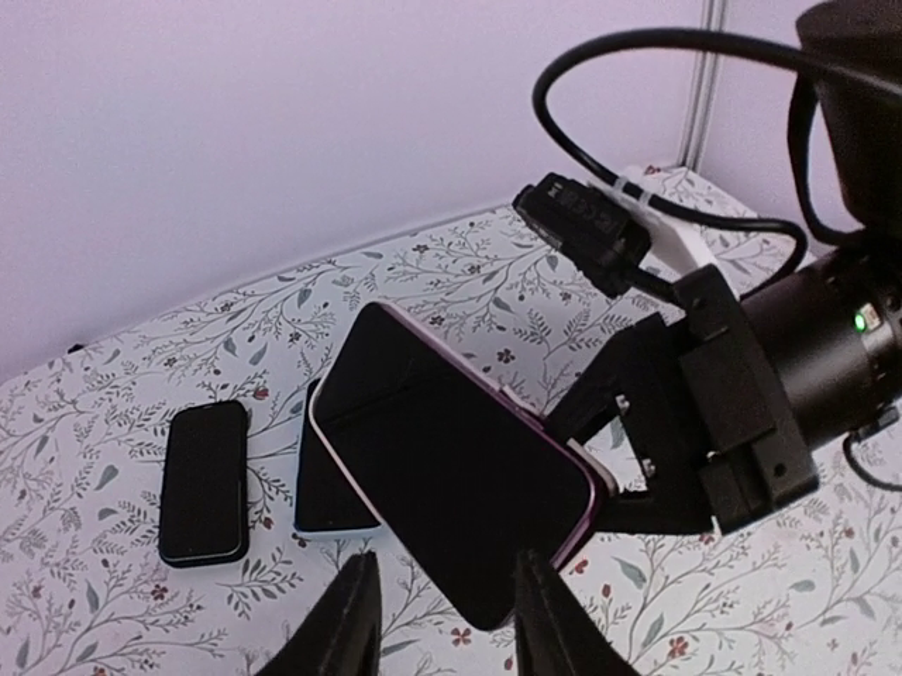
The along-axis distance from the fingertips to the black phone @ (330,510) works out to 17.5 centimeters.
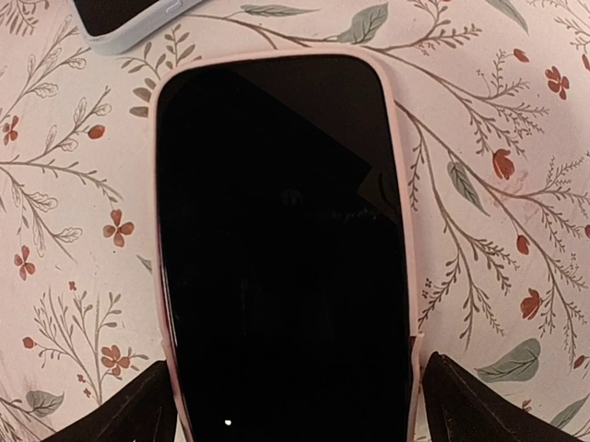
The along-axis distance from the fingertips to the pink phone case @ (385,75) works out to 4.6 centimeters.
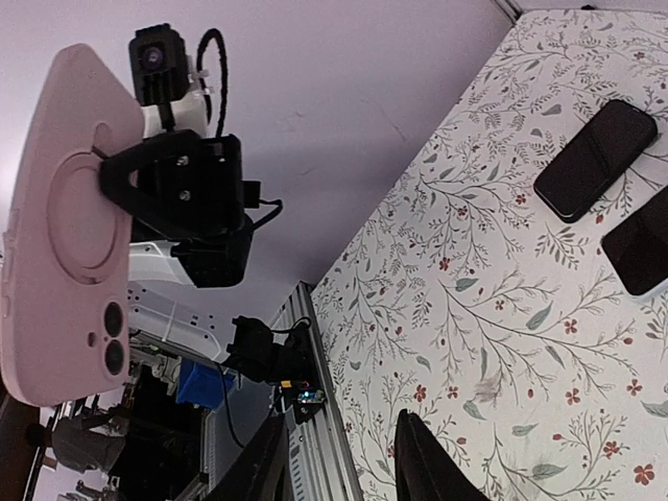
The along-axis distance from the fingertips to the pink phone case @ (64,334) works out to 1.9 centimeters.
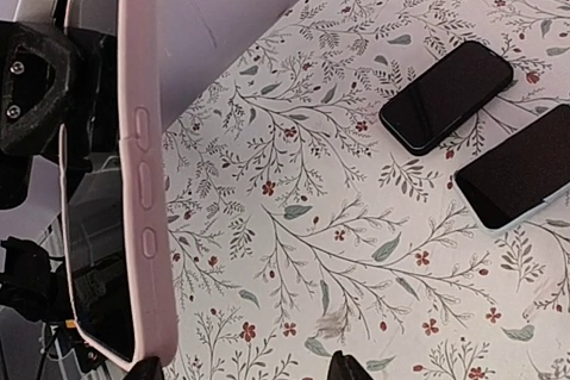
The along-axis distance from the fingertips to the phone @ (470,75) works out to 31.5 centimeters.
